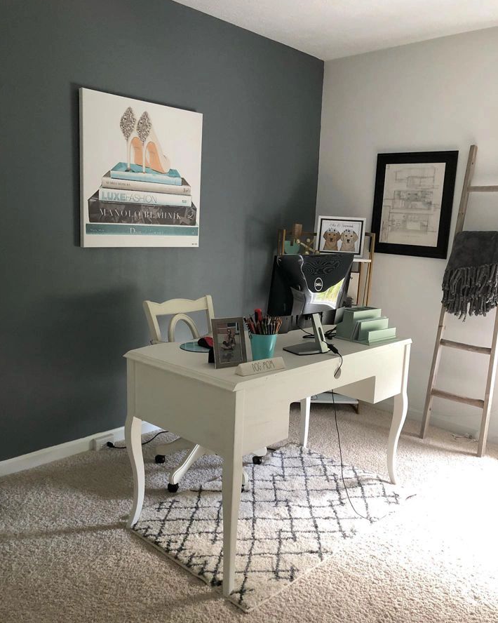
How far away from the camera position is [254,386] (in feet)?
6.42

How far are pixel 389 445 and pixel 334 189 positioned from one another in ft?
6.92

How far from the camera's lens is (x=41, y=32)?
2622 mm

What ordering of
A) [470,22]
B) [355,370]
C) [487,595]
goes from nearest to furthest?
[487,595] → [355,370] → [470,22]

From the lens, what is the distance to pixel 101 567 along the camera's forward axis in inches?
82.4

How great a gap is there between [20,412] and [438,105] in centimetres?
310

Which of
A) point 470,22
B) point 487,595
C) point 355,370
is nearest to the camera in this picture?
point 487,595

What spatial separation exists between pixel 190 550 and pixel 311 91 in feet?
10.7

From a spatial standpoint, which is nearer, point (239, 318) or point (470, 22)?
point (239, 318)

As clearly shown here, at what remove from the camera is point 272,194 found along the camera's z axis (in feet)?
12.9

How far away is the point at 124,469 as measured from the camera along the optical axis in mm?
2874

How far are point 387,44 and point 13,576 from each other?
367 centimetres

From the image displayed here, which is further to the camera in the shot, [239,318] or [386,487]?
[386,487]

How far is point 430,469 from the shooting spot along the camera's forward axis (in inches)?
122

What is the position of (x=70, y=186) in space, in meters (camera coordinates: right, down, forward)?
(-0.91, -0.63, 2.84)

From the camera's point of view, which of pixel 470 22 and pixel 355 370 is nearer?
pixel 355 370

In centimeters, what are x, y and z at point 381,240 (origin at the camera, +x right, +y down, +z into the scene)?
(94, -50, 397)

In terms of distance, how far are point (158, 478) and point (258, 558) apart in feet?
2.59

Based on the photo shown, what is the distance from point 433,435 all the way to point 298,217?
1.79m

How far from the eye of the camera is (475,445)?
348 centimetres

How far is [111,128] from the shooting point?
2928 millimetres

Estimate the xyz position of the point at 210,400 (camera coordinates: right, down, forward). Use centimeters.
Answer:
(-14, 32, 199)

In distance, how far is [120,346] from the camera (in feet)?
10.5
